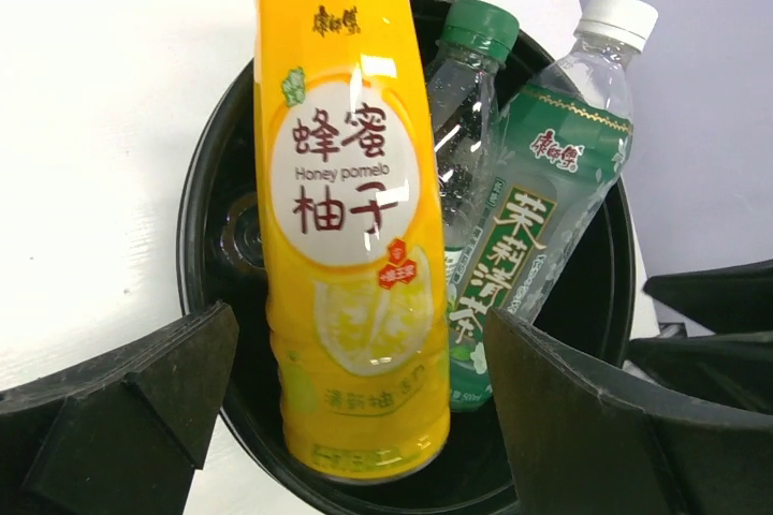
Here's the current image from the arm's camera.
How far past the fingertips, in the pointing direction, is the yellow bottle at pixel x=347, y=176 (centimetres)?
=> 2.3cm
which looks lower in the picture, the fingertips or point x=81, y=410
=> point x=81, y=410
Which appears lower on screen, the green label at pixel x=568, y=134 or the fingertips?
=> the fingertips
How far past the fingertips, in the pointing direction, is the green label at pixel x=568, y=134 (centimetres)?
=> 9.1cm
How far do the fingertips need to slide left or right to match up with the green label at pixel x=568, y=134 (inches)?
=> 3.5in to the right
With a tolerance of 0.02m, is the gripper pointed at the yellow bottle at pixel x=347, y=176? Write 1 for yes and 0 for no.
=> 0
